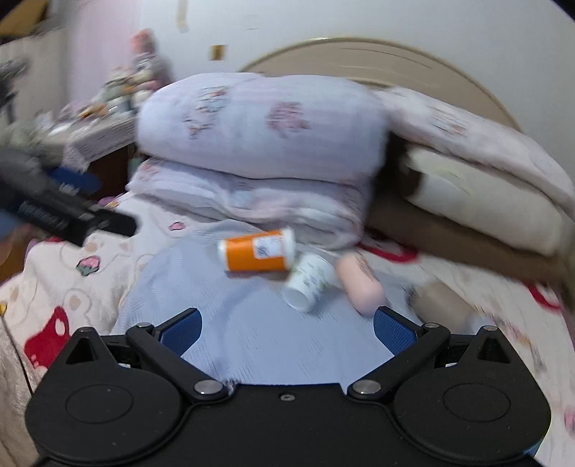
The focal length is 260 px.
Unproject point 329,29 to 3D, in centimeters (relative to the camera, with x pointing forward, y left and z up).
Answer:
(78.3, -16.9, 86.8)

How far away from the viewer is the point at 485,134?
461mm

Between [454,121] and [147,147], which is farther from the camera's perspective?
[147,147]

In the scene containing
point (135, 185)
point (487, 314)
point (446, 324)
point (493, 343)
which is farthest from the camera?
point (135, 185)

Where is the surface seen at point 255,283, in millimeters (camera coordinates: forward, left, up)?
(483, 56, -63)

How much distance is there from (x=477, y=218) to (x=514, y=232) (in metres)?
0.12

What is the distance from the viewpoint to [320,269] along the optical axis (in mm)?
447

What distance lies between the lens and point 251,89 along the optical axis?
52.1cm

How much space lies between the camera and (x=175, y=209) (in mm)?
692

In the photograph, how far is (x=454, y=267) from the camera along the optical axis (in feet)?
1.92

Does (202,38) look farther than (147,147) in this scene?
Yes

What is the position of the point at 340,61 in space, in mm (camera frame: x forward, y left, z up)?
(800, -202, 699)

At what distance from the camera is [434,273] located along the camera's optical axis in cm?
56.6

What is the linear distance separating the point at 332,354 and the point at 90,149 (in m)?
1.25

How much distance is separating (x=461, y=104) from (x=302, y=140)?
707mm

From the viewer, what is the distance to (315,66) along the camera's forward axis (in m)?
0.84

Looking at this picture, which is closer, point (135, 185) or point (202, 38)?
point (135, 185)

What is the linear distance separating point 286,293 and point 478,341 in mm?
377

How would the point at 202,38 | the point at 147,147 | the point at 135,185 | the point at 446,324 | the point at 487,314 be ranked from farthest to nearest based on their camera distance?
the point at 202,38, the point at 135,185, the point at 147,147, the point at 487,314, the point at 446,324

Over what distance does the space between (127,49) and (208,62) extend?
0.73m

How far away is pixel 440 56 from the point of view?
0.66 meters

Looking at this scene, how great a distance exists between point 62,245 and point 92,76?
1720 mm

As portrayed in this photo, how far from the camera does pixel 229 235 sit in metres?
0.60
